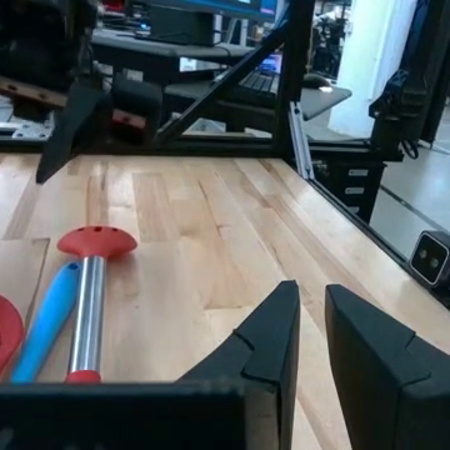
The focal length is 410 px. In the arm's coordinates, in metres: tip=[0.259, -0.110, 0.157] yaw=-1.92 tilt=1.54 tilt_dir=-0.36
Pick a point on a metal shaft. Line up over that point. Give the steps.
Metal shaft: at (85, 354)
Where the gripper would land: below the image
Error right in the image ≈ -0.113 m
Error up in the image ≈ 0.113 m
Image right, in the arm's axes = (cos(yaw), sin(yaw)) = (cos(-1.92), sin(-1.92)) = (-0.342, -0.940)
Image up, in the arm's axes = (-sin(yaw), cos(yaw)) = (0.940, -0.342)
Move = error right * image right + error up * image up = -0.113 * (-0.342, -0.940) + 0.113 * (0.940, -0.342) = (0.145, 0.068) m
New position = tip + move = (0.259, -0.110) + (0.145, 0.068) = (0.404, -0.042) m
Length of the move = sqrt(0.145^2 + 0.068^2) = 0.160 m
Lined up already (within 0.02 m)? 0.160 >= 0.02, so no
